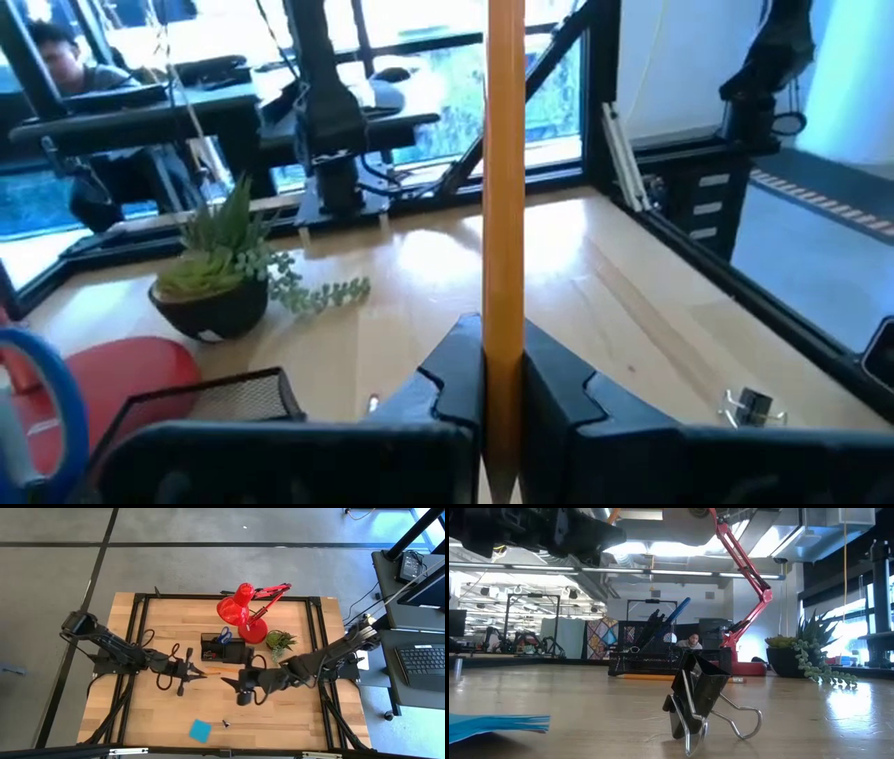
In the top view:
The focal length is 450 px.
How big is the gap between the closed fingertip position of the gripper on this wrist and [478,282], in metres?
0.352

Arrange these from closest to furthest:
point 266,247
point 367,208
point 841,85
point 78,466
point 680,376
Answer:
point 78,466 < point 680,376 < point 266,247 < point 367,208 < point 841,85

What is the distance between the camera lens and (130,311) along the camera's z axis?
0.488 metres

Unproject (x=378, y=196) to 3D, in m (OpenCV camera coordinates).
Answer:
(-0.103, -0.085, 0.638)

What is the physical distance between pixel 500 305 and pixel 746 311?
1.252ft

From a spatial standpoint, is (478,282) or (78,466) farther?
(478,282)

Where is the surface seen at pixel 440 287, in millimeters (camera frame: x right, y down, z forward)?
(-10, 31, 461)

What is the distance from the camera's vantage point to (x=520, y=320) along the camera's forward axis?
0.082 metres

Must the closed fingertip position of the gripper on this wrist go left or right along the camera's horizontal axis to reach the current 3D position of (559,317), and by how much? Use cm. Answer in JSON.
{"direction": "right", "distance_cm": 8.5}

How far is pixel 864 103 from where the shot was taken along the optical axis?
86.67 inches

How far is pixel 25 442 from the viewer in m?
0.183

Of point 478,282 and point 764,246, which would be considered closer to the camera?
point 478,282

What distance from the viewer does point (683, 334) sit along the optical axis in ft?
1.183

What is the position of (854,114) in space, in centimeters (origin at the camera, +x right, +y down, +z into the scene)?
(202.8, -71.2, 225.1)

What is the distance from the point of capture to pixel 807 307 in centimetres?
151.9

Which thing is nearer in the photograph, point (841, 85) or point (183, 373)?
point (183, 373)

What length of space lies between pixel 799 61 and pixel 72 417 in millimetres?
793

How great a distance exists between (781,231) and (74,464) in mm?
2422

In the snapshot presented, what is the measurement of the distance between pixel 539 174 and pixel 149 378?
20.46 inches

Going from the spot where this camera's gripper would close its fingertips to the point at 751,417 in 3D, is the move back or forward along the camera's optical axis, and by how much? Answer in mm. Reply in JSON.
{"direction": "forward", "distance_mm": 151}

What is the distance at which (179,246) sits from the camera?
59.6 centimetres

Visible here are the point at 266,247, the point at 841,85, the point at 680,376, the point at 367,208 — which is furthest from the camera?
the point at 841,85

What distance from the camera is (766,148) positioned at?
632 millimetres

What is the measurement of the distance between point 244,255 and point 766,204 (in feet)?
8.309

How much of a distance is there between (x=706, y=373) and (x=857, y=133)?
2.771m

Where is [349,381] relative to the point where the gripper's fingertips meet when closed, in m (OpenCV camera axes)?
(-0.090, 0.079, 0.247)

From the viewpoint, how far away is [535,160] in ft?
2.217
